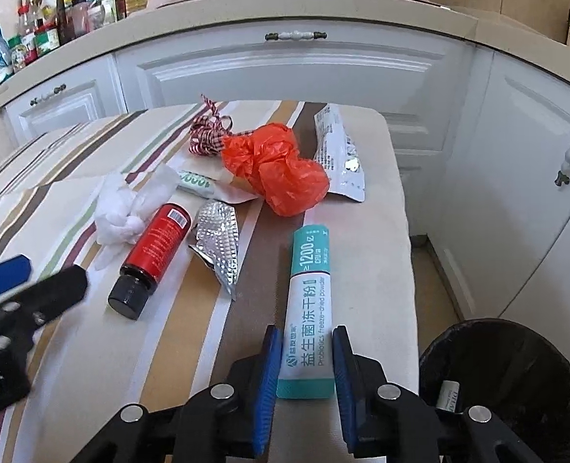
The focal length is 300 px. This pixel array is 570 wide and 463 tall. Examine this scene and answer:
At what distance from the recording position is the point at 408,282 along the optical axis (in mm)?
150

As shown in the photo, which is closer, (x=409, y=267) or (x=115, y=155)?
(x=409, y=267)

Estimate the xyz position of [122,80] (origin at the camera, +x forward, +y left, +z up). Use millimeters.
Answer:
(537, 368, 347)

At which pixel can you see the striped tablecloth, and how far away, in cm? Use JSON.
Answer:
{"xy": [355, 250], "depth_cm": 16.9}

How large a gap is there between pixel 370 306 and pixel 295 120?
0.251 m

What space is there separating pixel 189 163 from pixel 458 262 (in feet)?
2.435

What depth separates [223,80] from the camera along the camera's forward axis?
0.571 metres

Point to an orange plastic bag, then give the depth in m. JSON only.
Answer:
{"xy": [280, 170], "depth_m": 0.163}

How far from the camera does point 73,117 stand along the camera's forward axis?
1.817ft

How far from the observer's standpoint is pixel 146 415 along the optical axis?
61mm

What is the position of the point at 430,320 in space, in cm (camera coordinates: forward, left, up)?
(76.8, -42.4, -25.3)

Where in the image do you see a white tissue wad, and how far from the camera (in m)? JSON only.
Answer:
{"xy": [118, 216], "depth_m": 0.158}

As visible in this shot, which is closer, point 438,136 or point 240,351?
point 240,351

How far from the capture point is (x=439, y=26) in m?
0.462

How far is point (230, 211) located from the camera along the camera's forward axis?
17.4 cm

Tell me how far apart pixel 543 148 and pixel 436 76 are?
0.302 metres

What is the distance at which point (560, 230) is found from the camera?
1.144 feet

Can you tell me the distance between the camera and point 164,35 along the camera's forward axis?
18.98 inches

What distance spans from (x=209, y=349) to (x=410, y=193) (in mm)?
799

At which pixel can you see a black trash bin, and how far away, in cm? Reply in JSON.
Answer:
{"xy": [505, 385], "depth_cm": 29.6}

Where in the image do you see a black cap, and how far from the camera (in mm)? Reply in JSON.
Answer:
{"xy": [130, 295], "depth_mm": 132}

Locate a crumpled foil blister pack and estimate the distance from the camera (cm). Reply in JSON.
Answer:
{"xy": [218, 240], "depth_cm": 16.2}

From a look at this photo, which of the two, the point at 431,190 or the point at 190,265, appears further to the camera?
the point at 431,190
